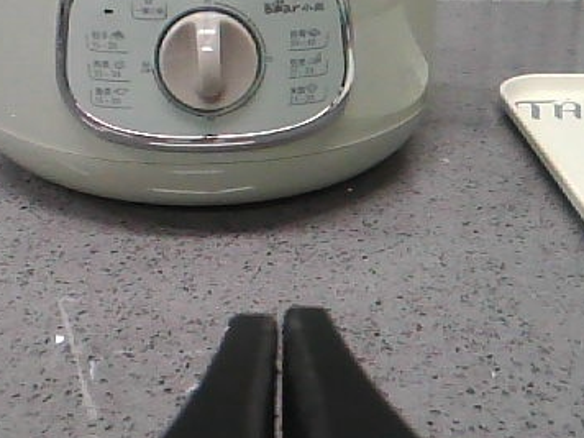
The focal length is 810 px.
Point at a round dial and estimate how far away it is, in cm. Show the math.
Pixel: (205, 54)
Edges: (158, 60), (258, 60)
Apparent span = 258 - 158 = 100 px
True span: about 3.9 cm
Distance from the camera = focal length * true span / apparent span = 810 * 3.9 / 100 = 31.6 cm
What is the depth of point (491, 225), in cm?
37.6
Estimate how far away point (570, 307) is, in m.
0.317
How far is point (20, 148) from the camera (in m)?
0.367
